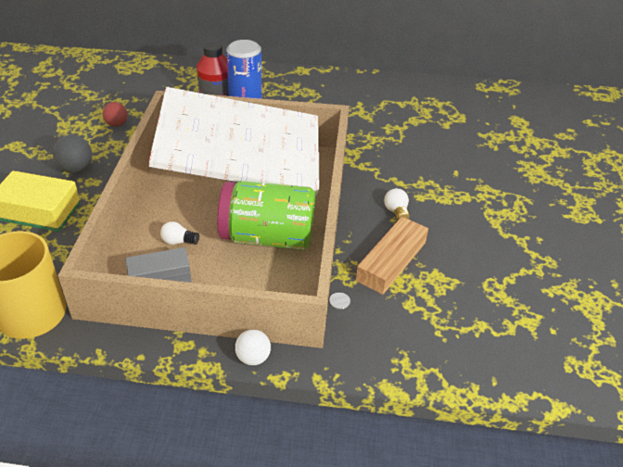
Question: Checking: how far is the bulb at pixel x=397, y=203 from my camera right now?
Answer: 91 cm

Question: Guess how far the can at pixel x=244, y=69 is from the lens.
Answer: 99 cm

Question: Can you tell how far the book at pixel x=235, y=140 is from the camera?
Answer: 90 cm

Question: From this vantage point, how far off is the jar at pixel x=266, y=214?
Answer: 81 cm

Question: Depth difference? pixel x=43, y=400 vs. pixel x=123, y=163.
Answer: 69 cm

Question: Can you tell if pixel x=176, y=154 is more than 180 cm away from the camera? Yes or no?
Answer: No

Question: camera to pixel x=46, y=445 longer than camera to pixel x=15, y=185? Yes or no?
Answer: Yes

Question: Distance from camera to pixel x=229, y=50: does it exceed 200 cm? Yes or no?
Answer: No

